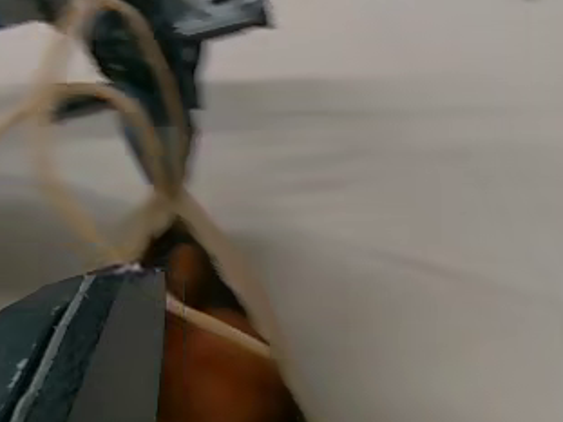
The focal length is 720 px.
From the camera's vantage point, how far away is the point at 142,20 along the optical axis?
1.003ft

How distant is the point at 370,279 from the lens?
379 millimetres

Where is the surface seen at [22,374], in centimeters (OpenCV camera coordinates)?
(-2.4, 1.5, 6.8)

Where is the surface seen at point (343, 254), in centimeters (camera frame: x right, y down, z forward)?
(3.4, 2.4, 39.1)

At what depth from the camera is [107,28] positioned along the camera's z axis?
311 mm

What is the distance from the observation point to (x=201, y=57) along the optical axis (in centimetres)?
33.3

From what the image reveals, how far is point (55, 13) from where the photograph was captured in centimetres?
36.3

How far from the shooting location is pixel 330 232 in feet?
1.316

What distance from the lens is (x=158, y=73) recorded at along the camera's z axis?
31.4 centimetres

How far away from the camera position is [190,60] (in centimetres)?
32.5

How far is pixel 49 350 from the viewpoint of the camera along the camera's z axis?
71 millimetres

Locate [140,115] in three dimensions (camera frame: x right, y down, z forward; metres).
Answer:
(-0.061, -0.042, 0.317)
